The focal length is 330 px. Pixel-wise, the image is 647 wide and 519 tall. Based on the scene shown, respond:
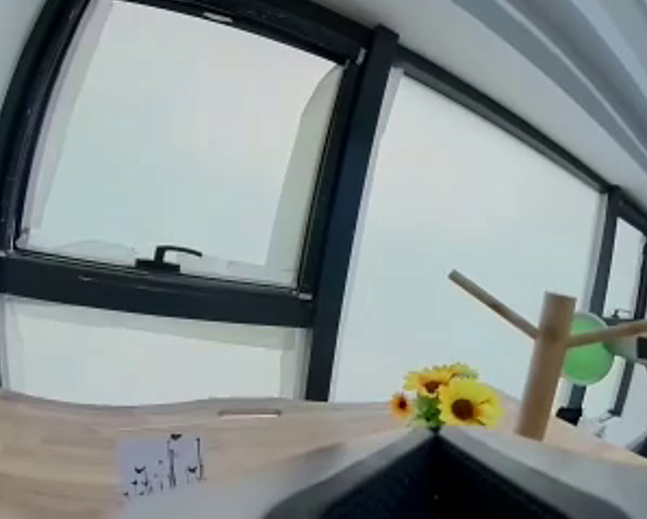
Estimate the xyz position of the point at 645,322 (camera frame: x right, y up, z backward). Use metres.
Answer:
(0.181, -0.038, -0.127)

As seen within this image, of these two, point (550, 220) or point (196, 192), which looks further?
point (550, 220)

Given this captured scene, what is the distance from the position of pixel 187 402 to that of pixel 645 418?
2992 millimetres

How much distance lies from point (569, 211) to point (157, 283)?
1827mm

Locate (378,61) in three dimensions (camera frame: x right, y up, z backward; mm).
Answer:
(140, 609, -914)

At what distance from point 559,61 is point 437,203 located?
0.70 meters

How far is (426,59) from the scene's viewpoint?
100.4 cm

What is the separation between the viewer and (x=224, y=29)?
0.85 meters

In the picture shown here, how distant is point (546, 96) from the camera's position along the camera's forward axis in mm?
940

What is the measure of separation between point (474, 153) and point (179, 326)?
1184 millimetres

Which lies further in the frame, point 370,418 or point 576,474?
point 370,418

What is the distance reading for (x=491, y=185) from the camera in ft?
3.97

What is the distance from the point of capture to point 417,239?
1.13 metres

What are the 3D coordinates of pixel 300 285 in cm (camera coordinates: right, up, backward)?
(-6.6, -7.5, -96.8)

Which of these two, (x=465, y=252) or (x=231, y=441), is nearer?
(x=231, y=441)

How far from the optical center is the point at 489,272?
124.4cm

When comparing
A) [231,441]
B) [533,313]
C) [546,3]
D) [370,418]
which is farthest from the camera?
[533,313]

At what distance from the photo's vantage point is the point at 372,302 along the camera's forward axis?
1.09 m

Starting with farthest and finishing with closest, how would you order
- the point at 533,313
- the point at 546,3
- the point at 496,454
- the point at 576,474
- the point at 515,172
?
the point at 533,313 → the point at 515,172 → the point at 546,3 → the point at 496,454 → the point at 576,474

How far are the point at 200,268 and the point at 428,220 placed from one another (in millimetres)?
762

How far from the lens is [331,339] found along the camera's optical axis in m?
0.95

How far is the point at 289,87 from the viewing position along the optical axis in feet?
3.07

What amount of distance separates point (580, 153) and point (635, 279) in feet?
4.33
